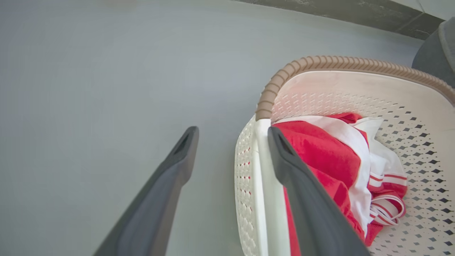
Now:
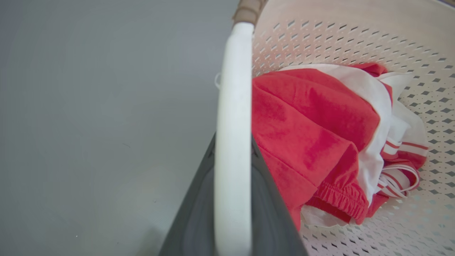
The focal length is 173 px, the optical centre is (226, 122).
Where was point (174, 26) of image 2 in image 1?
[186, 87]
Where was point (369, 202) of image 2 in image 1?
[364, 231]
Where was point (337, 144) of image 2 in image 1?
[330, 183]
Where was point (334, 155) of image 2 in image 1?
[329, 193]
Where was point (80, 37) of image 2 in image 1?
[108, 99]
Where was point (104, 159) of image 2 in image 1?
[126, 207]
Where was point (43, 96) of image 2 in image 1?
[73, 151]
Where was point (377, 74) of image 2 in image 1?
[354, 121]
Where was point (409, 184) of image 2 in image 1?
[397, 212]
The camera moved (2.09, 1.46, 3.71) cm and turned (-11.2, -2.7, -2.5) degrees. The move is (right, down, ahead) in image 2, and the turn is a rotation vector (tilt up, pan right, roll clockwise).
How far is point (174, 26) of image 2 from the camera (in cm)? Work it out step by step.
In image 1: (186, 87)
Lens distortion: small
With the camera's turn undone = (186, 87) rotated by (11.2, 2.7, 2.5) degrees = (195, 49)
Disparity in y = 49 - 26 = 23 px
Pixels from centre = 49 - 122 = -73 px
Depth = (focal length × move down - pixels from centre × move ahead) / disparity = (173 × 1.46 - (-73) × 3.71) / 23 = (252.58 - (-270.83)) / 23 = 523.41 / 23 = 22.8 cm
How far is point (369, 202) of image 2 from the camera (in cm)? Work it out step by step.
In image 1: (364, 231)
Lens distortion: too large to triangulate
Depth by eye ≈ 16.4 cm
